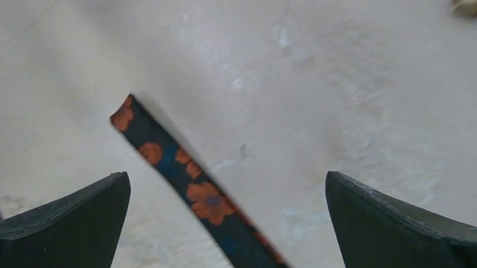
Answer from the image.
How far apart sideways are the gripper tips and the fabric seen at (248, 250), and in what direction (millimetres)? A rough figure will do.
Answer: Right by 18 mm.
What is the remaining forward travel for the fingers to reach the fabric seen at (248, 250) (millimetres)? A rough figure will do.
Answer: About 40 mm.
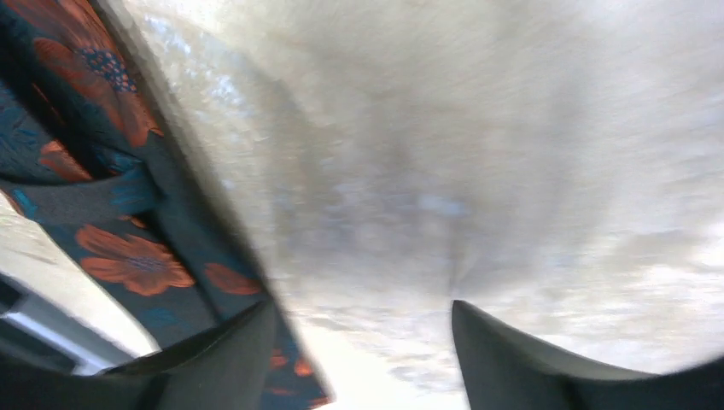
How far apart sideways are the gripper tips and the fabric seen at (154, 247), and in what direction (millimetres)? A rough figure will do.
Answer: Left by 74 mm.
What is the remaining forward travel for the fingers to reach the fabric seen at (154, 247) (millimetres)? A rough figure will do.
Answer: About 6 mm.
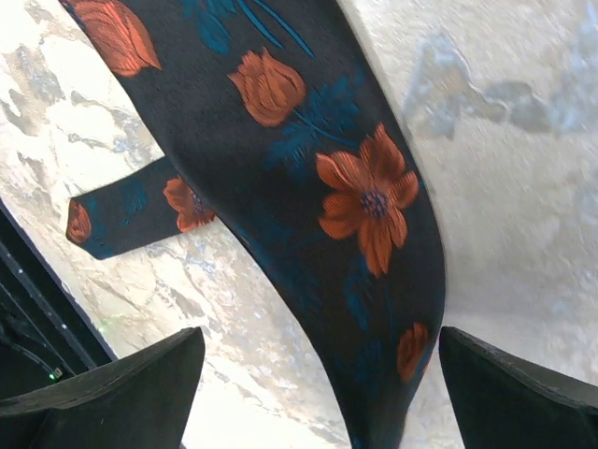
How far apart sideways are the gripper tips and the fabric seen at (244, 74), and in what direction (millimetres)? A rough figure will do.
Answer: Left by 19 mm.
What is the remaining forward travel for the fingers to reach the fabric seen at (244, 74) (millimetres)? A rough figure will do.
Answer: About 26 mm.
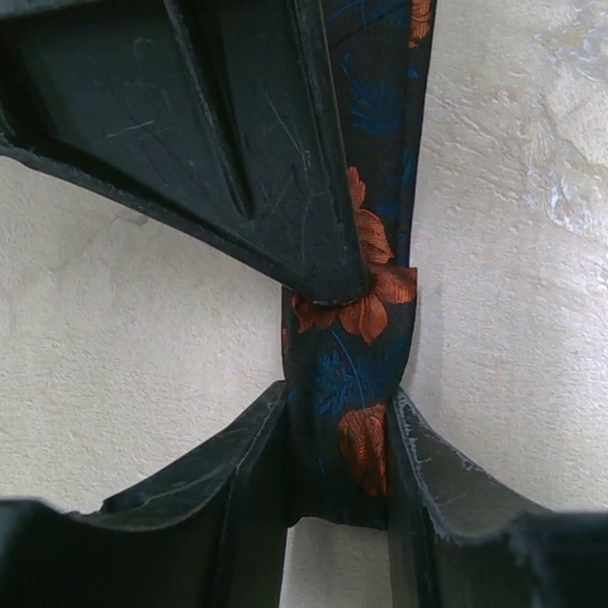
How far apart sideways are the gripper tips and the fabric seen at (346, 342), and in what direction (millimetres)? A rough figure will do.
Answer: Right by 2 mm.
What is the remaining forward travel for the fingers to reach the fabric seen at (346, 342) (millimetres)? A rough figure will do.
Answer: About 6 mm.
